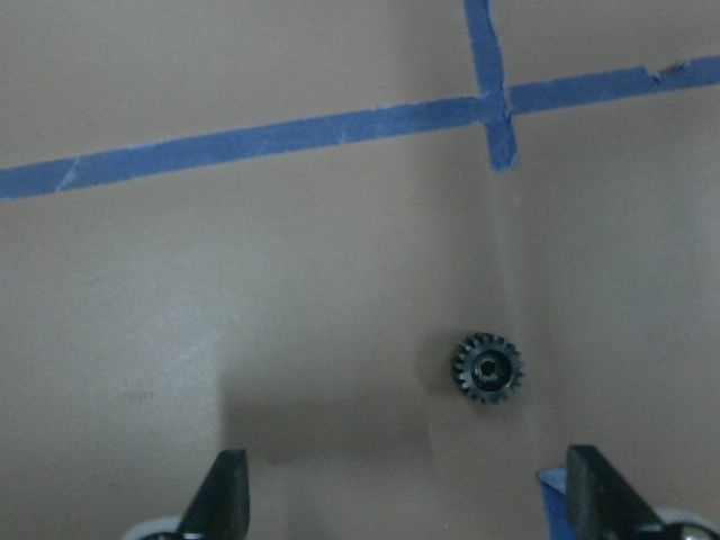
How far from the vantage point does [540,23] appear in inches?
6.93

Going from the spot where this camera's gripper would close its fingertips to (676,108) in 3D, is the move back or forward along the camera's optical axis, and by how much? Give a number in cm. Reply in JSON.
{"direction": "forward", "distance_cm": 1.9}

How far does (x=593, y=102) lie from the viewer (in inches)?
6.98

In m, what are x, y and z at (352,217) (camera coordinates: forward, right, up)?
(0.171, -0.003, 0.018)

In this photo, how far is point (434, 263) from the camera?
0.173 metres

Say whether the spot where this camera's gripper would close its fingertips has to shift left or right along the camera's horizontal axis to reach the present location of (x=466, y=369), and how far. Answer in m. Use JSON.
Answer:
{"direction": "right", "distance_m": 0.021}

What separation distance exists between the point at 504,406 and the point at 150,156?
14.2 centimetres

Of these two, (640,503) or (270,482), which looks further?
(270,482)

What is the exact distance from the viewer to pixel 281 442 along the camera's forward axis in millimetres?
170

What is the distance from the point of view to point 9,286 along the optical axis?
0.164 m

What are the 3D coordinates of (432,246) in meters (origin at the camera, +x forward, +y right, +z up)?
(0.173, 0.023, 0.008)

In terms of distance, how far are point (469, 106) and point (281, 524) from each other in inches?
5.95

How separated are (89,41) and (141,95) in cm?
2.4

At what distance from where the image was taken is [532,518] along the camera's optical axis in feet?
0.577

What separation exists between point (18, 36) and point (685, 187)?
0.226 m

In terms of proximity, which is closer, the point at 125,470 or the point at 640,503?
the point at 640,503

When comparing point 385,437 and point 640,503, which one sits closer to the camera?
point 640,503

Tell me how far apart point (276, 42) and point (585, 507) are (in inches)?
6.45

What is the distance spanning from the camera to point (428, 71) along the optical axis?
17.3cm

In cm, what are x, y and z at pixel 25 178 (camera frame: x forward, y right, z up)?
(16.4, -10.7, 3.0)

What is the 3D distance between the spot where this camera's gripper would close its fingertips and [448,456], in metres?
0.021

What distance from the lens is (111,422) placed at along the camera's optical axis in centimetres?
16.6

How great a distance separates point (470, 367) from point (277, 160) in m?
0.093

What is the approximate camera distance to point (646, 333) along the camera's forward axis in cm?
17.9

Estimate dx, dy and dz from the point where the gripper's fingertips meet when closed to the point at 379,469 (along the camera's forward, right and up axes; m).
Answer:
(0.012, -0.007, -0.008)
